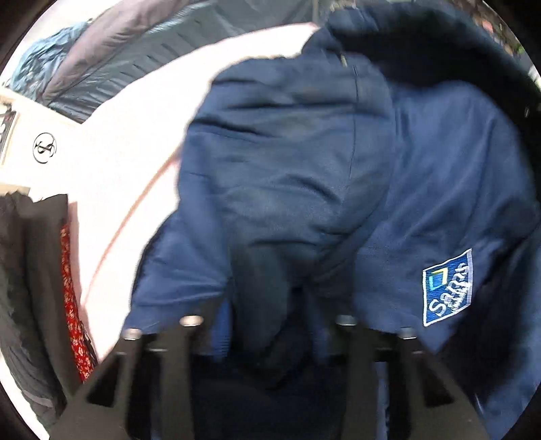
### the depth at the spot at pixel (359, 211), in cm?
Looks like 12.1 cm.

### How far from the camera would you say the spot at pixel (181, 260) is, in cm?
That's 12.2 cm.

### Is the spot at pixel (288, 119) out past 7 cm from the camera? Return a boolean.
true

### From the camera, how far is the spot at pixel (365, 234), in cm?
It's 12.3 cm away.

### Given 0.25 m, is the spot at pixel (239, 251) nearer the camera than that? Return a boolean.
true

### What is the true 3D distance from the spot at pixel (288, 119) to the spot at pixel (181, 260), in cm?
11.8 cm

